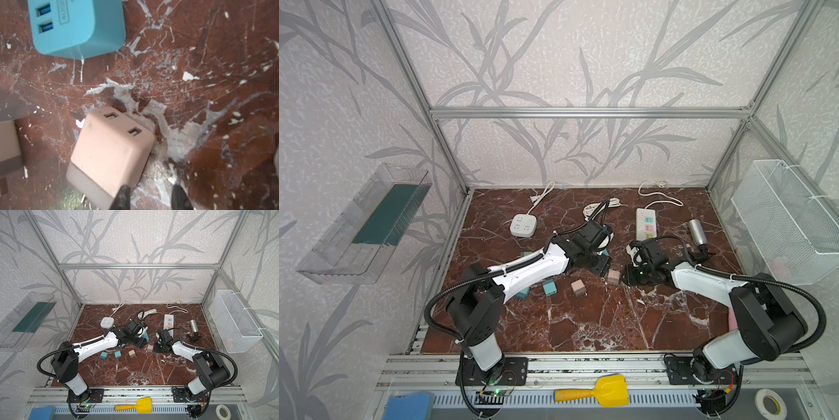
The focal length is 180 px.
What's the z-distance of the pink plug at pixel 112,150 from the camera?
10.3 cm
What's the camera depth reading for pixel 11,135?
17.7 cm
Which of pixel 29,170 and pixel 100,11 is the camera farther from?
Pixel 29,170
what depth is pixel 243,86 at
9.2 cm
